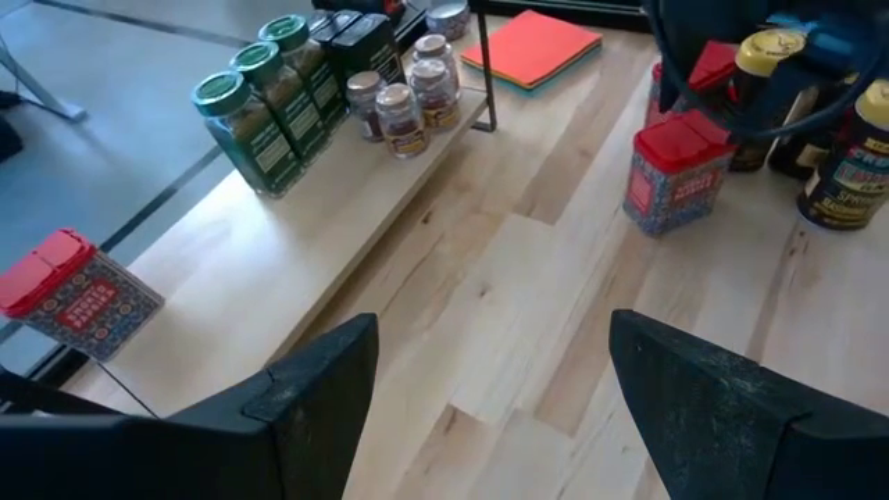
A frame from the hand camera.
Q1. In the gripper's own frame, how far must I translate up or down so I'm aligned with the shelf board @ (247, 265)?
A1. 0.086m down.

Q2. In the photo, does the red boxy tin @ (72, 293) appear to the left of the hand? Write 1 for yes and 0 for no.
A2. 1

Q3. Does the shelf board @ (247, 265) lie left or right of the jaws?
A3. Left.

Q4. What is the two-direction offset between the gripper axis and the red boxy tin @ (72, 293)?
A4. 0.275m to the left and 0.078m down.

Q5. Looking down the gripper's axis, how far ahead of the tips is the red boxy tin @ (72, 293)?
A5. About 0.188m.

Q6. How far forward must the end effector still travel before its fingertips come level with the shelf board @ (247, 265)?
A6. About 0.261m.

